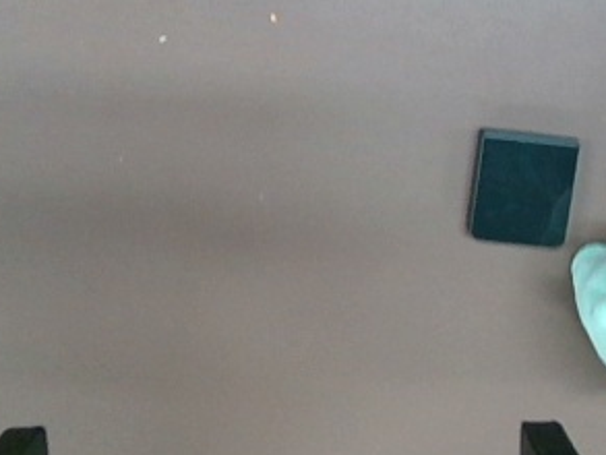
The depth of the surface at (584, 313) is 22 in.
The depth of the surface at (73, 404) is 26 in.
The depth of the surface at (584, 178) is 23 in.
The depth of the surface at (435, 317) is 25 in.
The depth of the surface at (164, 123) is 24 in.
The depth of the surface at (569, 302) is 24 in.
